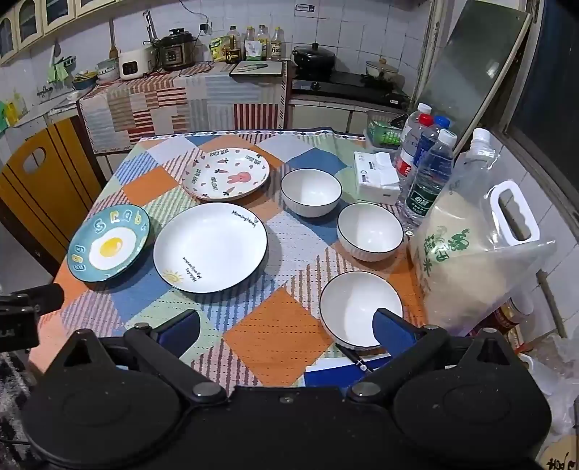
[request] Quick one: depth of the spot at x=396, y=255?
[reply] ~18.9 inches
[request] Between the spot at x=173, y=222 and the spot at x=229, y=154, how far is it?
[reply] ~10.0 inches
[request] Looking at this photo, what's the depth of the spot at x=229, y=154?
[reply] ~24.9 inches
